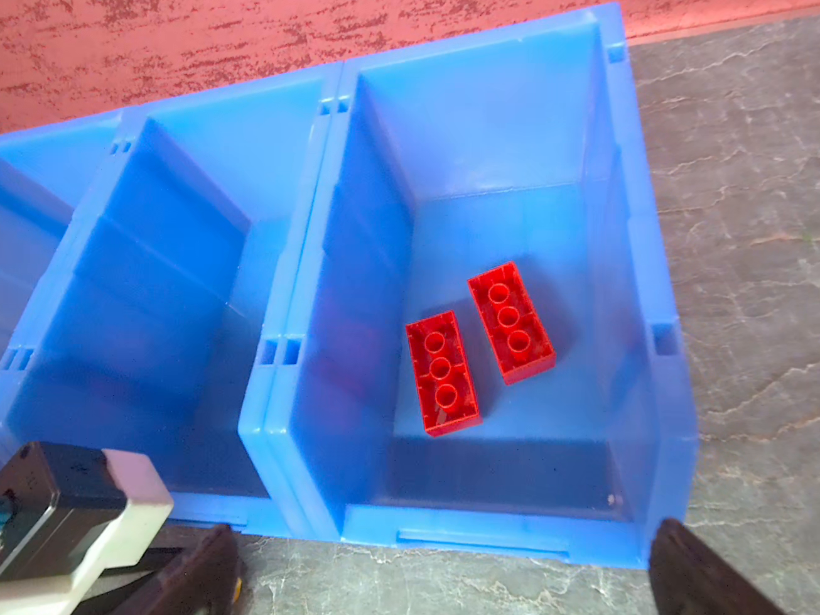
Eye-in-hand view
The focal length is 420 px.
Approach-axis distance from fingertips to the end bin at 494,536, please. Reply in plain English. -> 0.058 m or so.
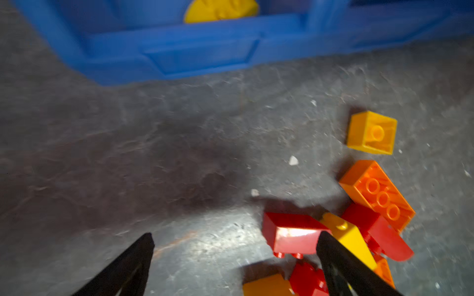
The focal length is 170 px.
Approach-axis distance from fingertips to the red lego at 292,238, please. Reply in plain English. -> 0.025 m or so.
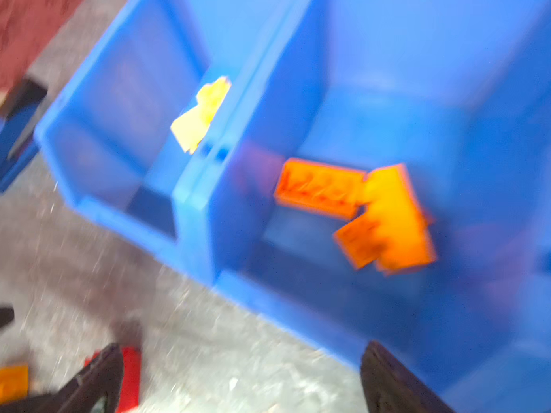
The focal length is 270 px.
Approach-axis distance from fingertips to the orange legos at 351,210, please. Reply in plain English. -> 0.124 m or so.
